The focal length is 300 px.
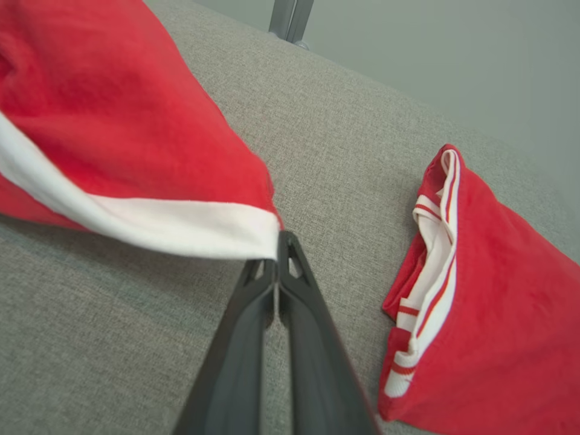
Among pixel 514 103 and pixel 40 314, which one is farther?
pixel 514 103

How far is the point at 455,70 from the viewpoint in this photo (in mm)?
541

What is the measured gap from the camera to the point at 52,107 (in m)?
0.126

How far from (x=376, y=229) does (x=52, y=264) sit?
17.5 cm

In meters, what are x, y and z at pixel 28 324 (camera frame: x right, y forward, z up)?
(-0.108, 0.112, -0.044)

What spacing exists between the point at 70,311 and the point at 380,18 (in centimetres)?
61.4

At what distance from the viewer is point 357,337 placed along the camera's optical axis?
0.152m

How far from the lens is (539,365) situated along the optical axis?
0.525 ft

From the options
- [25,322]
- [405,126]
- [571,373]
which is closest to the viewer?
[25,322]

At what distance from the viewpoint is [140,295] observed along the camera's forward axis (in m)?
0.130

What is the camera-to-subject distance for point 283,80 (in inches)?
9.88

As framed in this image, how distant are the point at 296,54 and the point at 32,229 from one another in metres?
0.266

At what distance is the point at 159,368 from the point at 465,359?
13.6 cm

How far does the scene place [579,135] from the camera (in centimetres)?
53.7

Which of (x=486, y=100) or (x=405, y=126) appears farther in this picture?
(x=486, y=100)

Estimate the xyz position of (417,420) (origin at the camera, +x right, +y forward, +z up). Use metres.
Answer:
(0.055, 0.132, -0.088)

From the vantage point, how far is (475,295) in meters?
0.167

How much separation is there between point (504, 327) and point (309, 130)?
167mm

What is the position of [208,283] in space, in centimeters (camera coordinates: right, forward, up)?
(-3.9, 14.1, -3.2)

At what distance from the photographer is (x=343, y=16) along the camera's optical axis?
54.0 cm

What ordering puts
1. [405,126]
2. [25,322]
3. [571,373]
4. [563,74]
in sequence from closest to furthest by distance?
1. [25,322]
2. [571,373]
3. [405,126]
4. [563,74]

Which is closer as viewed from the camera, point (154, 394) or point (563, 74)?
point (154, 394)

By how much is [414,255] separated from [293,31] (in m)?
0.541
